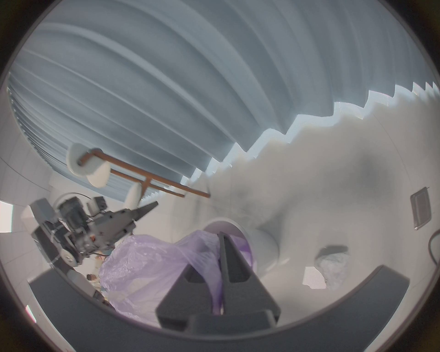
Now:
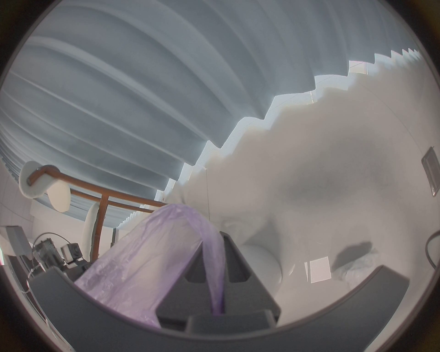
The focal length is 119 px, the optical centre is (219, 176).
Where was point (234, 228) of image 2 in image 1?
[249, 217]
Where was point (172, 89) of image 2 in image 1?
[215, 102]
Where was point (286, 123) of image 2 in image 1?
[303, 141]
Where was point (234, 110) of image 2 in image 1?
[262, 122]
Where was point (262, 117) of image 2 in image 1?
[285, 133]
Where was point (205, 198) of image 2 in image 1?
[228, 190]
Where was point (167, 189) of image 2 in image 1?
[194, 177]
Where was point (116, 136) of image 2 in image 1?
[158, 130]
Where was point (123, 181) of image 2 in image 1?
[155, 166]
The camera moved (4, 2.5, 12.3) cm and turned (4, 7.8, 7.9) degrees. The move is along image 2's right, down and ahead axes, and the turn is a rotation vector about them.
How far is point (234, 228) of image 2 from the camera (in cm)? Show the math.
Match in image 1: (249, 217)
Lens distortion: small
With the camera's turn undone = (249, 217) rotated by (-4, -7.8, -7.9) degrees = (239, 222)
Disparity in y = 222 - 228 = -6 px, too small to triangulate
Depth ≈ 38.3 cm
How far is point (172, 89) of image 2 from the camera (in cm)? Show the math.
Match in image 1: (215, 102)
Lens distortion: too large to triangulate
Depth ≈ 30.8 cm
